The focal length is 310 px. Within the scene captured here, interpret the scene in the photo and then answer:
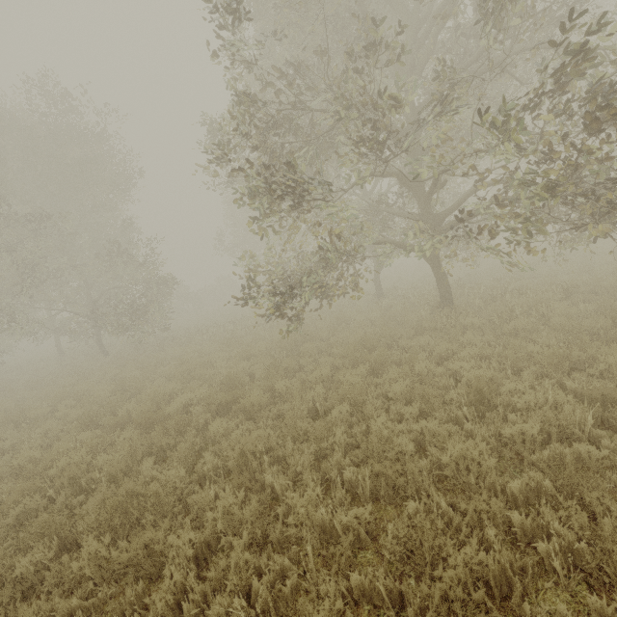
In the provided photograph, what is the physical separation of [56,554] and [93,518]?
53cm

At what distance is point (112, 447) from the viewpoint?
711cm

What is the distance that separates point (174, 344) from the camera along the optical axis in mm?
16703

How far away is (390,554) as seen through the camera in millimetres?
3424

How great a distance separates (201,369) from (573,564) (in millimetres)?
9803

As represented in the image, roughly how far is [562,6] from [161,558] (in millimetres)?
14025

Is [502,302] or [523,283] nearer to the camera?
[502,302]

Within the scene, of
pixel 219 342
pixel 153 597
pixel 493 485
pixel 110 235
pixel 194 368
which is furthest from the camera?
pixel 110 235

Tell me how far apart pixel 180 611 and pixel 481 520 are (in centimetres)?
334

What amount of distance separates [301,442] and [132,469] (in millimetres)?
3350

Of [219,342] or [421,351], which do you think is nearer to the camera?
[421,351]

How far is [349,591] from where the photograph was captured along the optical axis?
311cm

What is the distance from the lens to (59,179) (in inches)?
625

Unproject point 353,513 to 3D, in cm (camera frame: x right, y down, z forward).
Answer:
(52, 238, 359)

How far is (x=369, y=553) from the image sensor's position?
3.51 m

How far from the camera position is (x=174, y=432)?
6.74 m

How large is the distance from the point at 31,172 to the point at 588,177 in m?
23.4

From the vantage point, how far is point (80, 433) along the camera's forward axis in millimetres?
8180

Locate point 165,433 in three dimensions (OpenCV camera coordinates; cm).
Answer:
(-310, 270, 668)

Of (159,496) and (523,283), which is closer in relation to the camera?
(159,496)

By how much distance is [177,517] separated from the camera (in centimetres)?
446

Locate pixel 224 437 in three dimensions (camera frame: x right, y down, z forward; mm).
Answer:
(-1737, 2650, 6352)

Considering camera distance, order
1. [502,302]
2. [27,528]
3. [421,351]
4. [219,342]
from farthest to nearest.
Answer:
1. [219,342]
2. [502,302]
3. [421,351]
4. [27,528]
